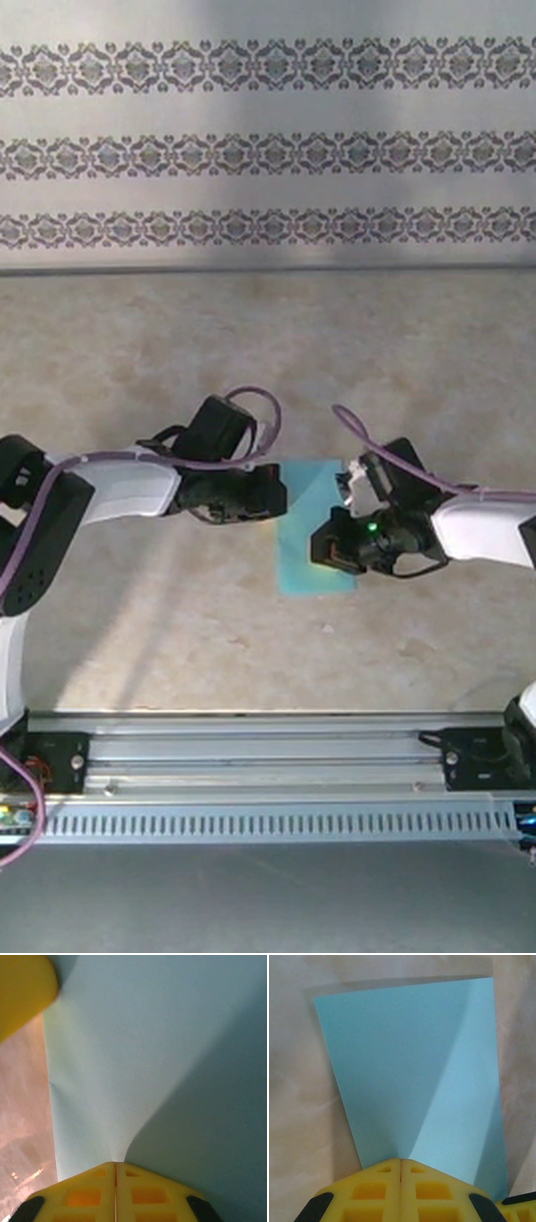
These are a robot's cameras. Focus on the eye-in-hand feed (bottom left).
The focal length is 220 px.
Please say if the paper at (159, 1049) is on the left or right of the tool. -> right
